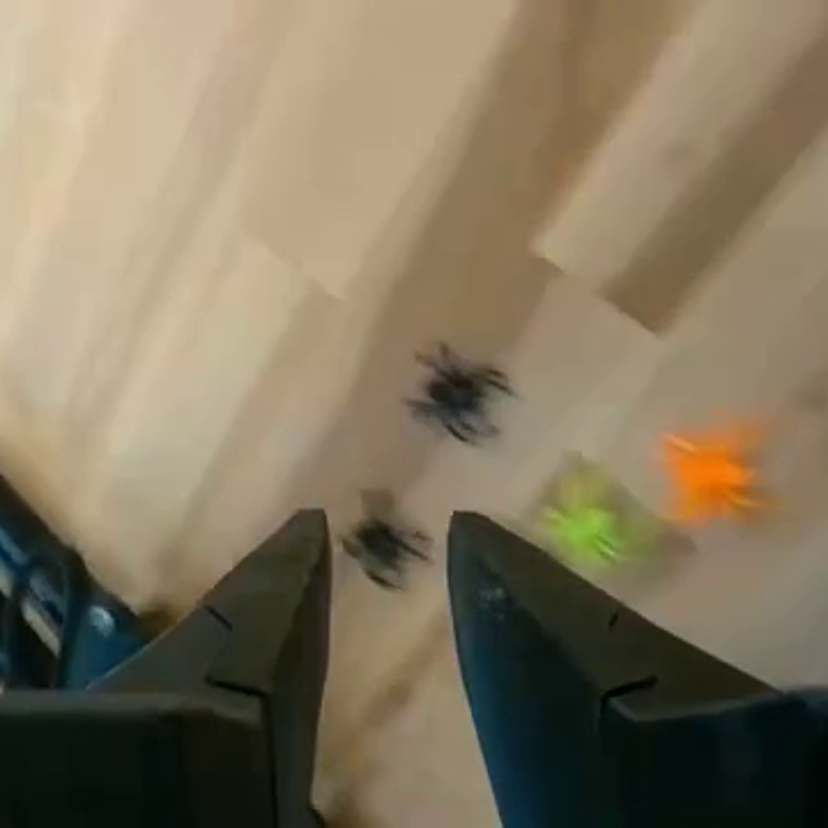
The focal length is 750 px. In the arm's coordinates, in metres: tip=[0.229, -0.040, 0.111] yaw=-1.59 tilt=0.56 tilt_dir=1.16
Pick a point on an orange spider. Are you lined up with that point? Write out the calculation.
Orange spider: pixel (714, 470)
Spot straight below the gripper: (580, 432)
Error right in the image: about 0.036 m
Error up in the image: about -0.008 m
Image right, in the arm's axes = (cos(yaw), sin(yaw)) = (cos(-1.59), sin(-1.59)) = (-0.019, -1.000)
Image up, in the arm's axes = (-sin(yaw), cos(yaw)) = (1.000, -0.019)
Move = error right * image right + error up * image up = 0.036 * (-0.019, -1.000) + (-0.008) * (1.000, -0.019) = (-0.009, -0.036) m
Target = tip + move = (0.229, -0.040) + (-0.009, -0.036) = (0.220, -0.076) m
Length of the move = sqrt((-0.009)^2 + (-0.036)^2) = 0.037 m
Lined up (within 0.02 m)? 0.037 >= 0.02, so no
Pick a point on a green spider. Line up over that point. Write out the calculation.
Green spider: pixel (589, 523)
Spot straight below the gripper: (580, 432)
Error right in the image: about 0.005 m
Error up in the image: about -0.027 m
Image right, in the arm's axes = (cos(yaw), sin(yaw)) = (cos(-1.59), sin(-1.59)) = (-0.019, -1.000)
Image up, in the arm's axes = (-sin(yaw), cos(yaw)) = (1.000, -0.019)
Move = error right * image right + error up * image up = 0.005 * (-0.019, -1.000) + (-0.027) * (1.000, -0.019) = (-0.027, -0.004) m
Target = tip + move = (0.229, -0.040) + (-0.027, -0.004) = (0.202, -0.044) m
Length of the move = sqrt((-0.027)^2 + (-0.004)^2) = 0.027 m
Lined up before moving (within 0.02 m)? 0.027 >= 0.02, so no
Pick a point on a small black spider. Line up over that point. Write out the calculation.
Small black spider: pixel (387, 548)
Spot straight below the gripper: (580, 432)
Error right in the image: about -0.062 m
Error up in the image: about -0.046 m
Image right, in the arm's axes = (cos(yaw), sin(yaw)) = (cos(-1.59), sin(-1.59)) = (-0.019, -1.000)
Image up, in the arm's axes = (-sin(yaw), cos(yaw)) = (1.000, -0.019)
Move = error right * image right + error up * image up = -0.062 * (-0.019, -1.000) + (-0.046) * (1.000, -0.019) = (-0.045, 0.063) m
Target = tip + move = (0.229, -0.040) + (-0.045, 0.063) = (0.184, 0.023) m
Length of the move = sqrt((-0.045)^2 + 0.063^2) = 0.077 m
Lined up before moving (within 0.02 m)? 0.077 >= 0.02, so no
